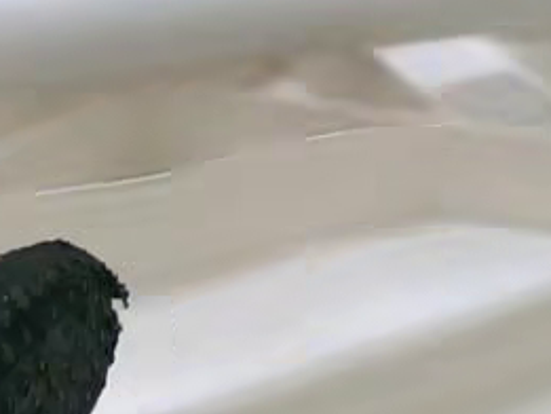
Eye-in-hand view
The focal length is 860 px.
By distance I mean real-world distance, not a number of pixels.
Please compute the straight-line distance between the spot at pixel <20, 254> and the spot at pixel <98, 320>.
1.2 cm

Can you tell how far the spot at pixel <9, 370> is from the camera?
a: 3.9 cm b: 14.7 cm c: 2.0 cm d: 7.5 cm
d: 7.5 cm

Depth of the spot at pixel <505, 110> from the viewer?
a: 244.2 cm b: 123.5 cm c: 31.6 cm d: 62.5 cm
c: 31.6 cm

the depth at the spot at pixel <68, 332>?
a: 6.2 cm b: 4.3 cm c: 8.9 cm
c: 8.9 cm

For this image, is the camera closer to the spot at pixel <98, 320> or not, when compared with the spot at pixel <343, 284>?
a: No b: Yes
b: Yes

